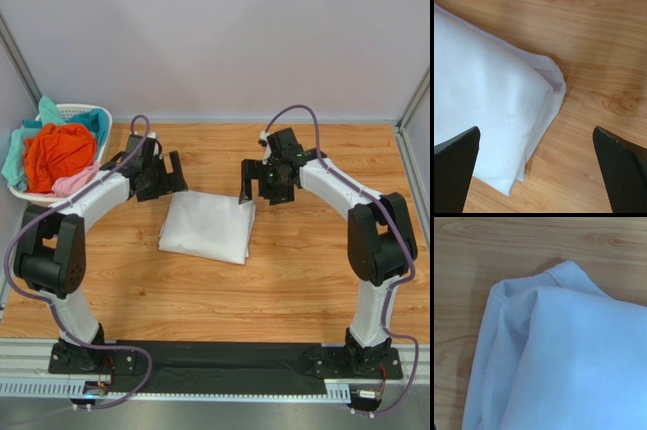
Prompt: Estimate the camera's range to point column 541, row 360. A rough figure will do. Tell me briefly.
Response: The depth is 19 centimetres.

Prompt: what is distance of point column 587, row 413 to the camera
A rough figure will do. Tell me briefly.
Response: It's 20 centimetres away.

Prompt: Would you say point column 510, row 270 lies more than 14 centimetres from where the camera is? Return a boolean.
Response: true

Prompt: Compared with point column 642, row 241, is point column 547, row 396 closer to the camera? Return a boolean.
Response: true

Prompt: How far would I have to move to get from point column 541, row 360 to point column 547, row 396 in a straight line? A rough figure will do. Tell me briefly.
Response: That's roughly 2 centimetres.

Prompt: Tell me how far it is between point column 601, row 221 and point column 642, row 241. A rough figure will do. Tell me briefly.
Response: About 3 centimetres.

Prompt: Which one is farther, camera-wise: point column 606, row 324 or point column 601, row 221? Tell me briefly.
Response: Point column 601, row 221 is further.

